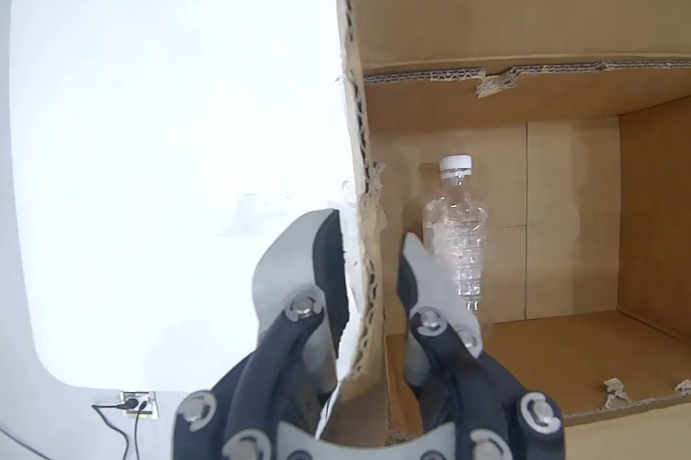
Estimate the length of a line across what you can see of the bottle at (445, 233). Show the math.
Physical size: about 6.3 cm
Opposite edges: (423, 232), (485, 236)
Size in pixels = sqrt((485 - 423)^2 + (236 - 232)^2) = 62 px
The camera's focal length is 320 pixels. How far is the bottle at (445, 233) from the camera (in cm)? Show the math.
Distance = focal length * physical size / size in pixels = 320 * 6.3 / 62 = 32.5 cm
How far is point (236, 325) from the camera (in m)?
0.354
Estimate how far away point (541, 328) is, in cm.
34.5
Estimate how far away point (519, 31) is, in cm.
15.9
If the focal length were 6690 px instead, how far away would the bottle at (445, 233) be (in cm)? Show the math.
Distance = focal length * physical size / size in pixels = 6690 * 6.3 / 62 = 679.8 cm
